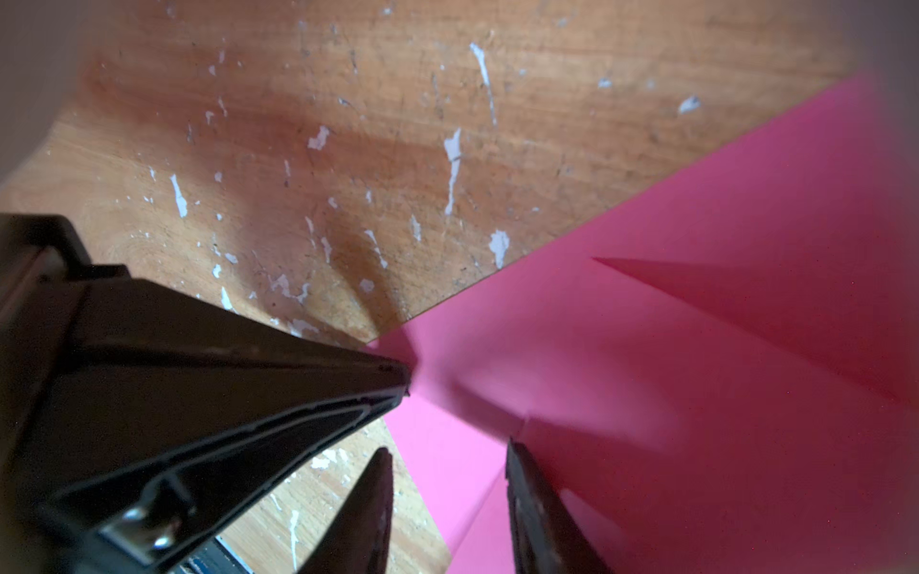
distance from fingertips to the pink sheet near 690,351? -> Approximately 6.9 cm
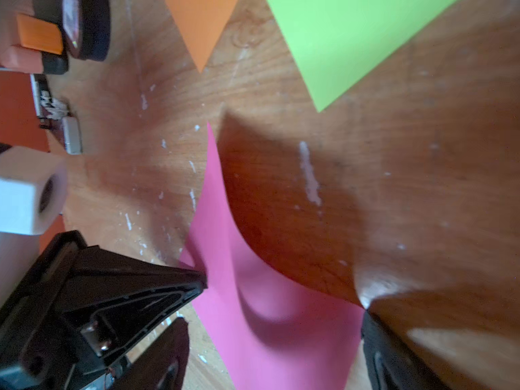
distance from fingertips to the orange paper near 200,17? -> Approximately 16.3 cm
